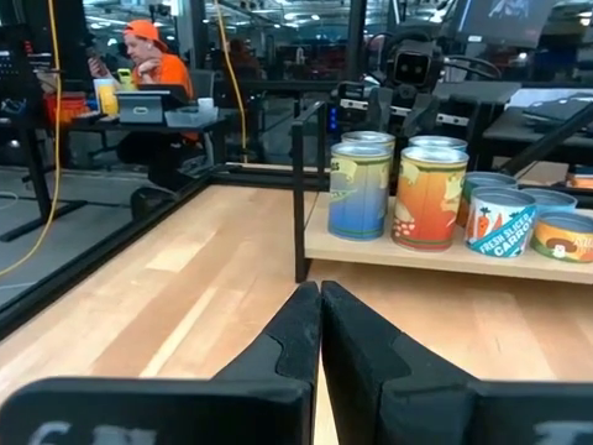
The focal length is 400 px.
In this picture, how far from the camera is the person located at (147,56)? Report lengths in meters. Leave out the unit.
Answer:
2.553
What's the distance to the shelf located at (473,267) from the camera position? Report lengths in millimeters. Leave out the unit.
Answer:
418
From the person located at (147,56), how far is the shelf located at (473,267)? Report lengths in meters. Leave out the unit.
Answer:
2.672
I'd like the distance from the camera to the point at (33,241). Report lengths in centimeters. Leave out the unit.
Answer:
242.1
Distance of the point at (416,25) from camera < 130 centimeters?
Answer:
Yes.
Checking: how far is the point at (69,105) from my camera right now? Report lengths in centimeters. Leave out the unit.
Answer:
215.4
